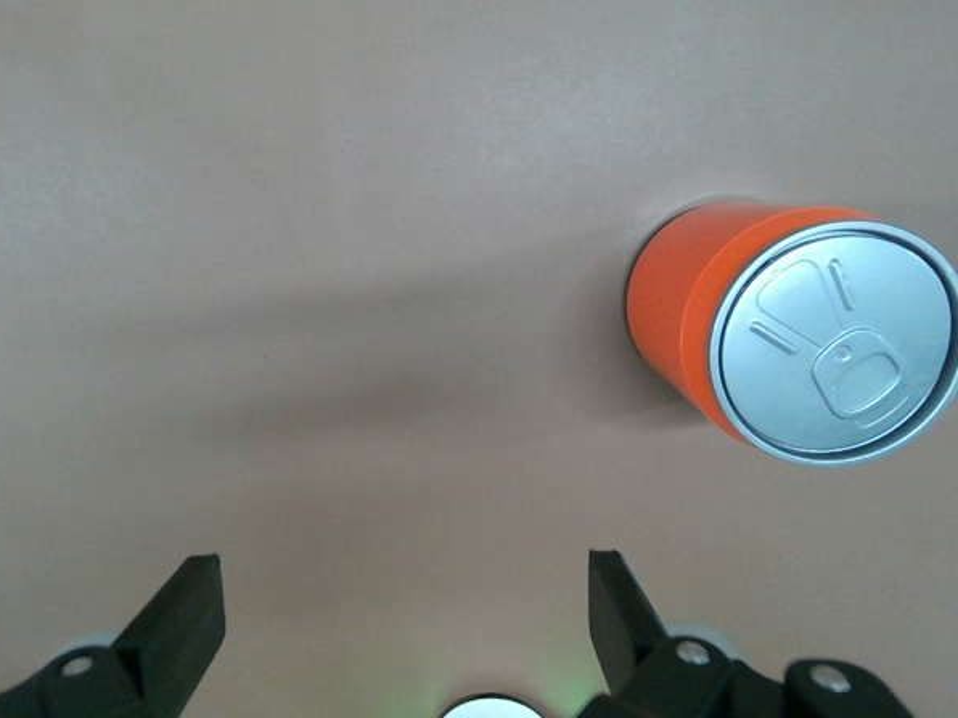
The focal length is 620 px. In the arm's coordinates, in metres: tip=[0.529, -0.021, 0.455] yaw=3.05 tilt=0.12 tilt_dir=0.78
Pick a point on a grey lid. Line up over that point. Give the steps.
Grey lid: pixel (835, 365)
Where the gripper would land: (469, 297)
Gap right in the picture ≈ 0.244 m
Gap up in the picture ≈ -0.013 m
Picture right, in the arm's axes = (cos(yaw), sin(yaw)) = (cos(3.05), sin(3.05)) = (-0.996, 0.091)
Picture up, in the arm's axes = (-sin(yaw), cos(yaw)) = (-0.091, -0.996)
Move = gap right × picture right + gap up × picture up = 0.244 × (-0.996, 0.091) + (-0.013) × (-0.091, -0.996) = (-0.242, 0.035) m
Goal = tip + move = (0.529, -0.021) + (-0.242, 0.035) = (0.287, 0.014) m
Length of the move = √((-0.242)² + 0.035²) = 0.245 m
Lined up before the move (within 0.02 m)? 0.245 ≥ 0.02, so no
